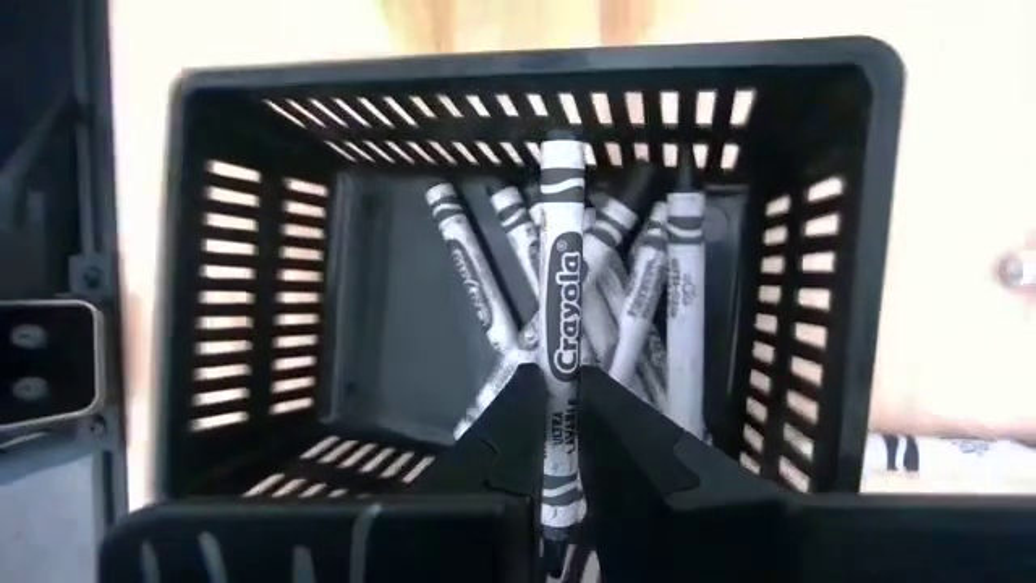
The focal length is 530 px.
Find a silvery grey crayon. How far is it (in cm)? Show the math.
Position in the image: (488, 300)
Endpoints: (434, 185), (509, 348)
Span in the image = √((509 - 434)² + (348 - 185)²) = 179 px
Actual span ≈ 5.5 cm
Depth = focal length × actual span / span in the image = 530 × 5.5 / 179 = 16.3 cm
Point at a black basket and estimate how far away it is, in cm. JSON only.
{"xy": [326, 350], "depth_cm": 17.1}
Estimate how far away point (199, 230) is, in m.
0.13
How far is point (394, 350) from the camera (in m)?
0.17
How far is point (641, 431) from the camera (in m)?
0.08
